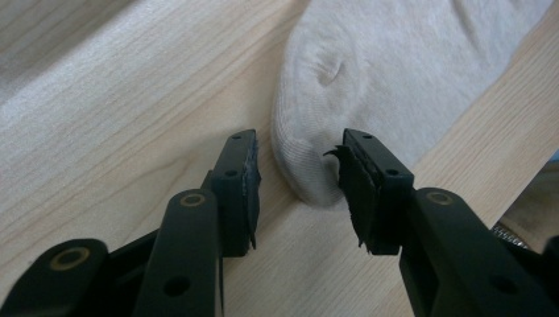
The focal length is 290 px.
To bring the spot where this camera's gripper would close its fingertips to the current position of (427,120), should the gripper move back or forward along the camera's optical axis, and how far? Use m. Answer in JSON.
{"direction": "forward", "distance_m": 0.023}

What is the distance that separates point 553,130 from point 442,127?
0.242 ft

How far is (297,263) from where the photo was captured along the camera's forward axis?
0.384ft

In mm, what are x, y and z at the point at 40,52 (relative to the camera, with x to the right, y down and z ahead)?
(-75, -33, 89)

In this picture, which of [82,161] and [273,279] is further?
[273,279]

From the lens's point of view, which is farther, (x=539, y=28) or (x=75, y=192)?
(x=539, y=28)

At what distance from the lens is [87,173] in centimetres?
9.5

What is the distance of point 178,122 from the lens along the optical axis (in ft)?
0.33

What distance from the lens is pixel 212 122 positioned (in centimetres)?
10.5

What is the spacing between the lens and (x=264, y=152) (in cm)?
11.1

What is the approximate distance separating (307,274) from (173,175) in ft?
0.22

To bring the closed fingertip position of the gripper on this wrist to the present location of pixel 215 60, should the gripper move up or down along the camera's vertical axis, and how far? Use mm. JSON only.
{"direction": "up", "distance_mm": 31}

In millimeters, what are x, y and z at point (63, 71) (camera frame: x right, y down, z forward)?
(-69, -28, 91)

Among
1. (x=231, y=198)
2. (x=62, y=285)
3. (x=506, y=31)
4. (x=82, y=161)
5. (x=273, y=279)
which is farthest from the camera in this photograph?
(x=506, y=31)

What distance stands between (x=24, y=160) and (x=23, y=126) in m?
0.01

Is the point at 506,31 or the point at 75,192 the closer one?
the point at 75,192

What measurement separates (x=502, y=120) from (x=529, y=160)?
0.03 m

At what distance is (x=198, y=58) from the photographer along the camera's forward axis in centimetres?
10.2

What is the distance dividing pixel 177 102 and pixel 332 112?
5.9cm

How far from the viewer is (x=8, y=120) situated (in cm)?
8.8

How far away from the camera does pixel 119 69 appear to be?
0.10m

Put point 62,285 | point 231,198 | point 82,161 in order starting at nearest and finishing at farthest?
point 62,285, point 231,198, point 82,161

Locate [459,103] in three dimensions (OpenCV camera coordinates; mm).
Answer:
(85, -26, 135)

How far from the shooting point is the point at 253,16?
0.11 m

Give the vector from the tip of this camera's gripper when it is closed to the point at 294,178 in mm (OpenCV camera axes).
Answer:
(1, 12, 3)

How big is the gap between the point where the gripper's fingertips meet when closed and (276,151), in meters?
0.007

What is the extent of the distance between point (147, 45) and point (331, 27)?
70 mm
